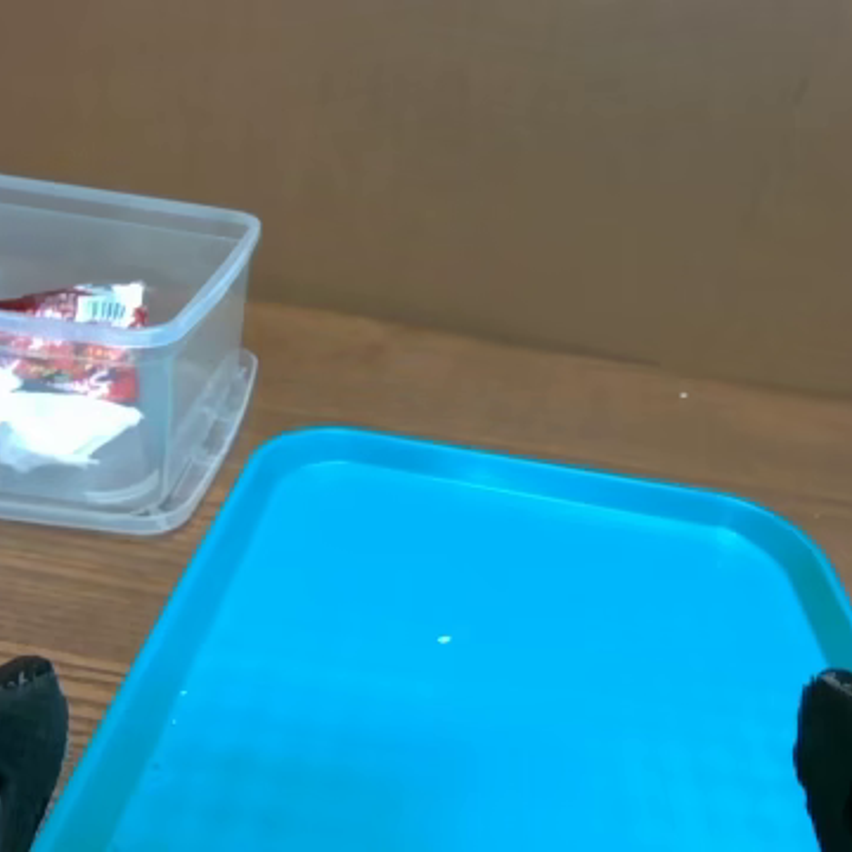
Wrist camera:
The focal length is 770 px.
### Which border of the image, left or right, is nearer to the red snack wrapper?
left

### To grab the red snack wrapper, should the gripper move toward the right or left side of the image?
left

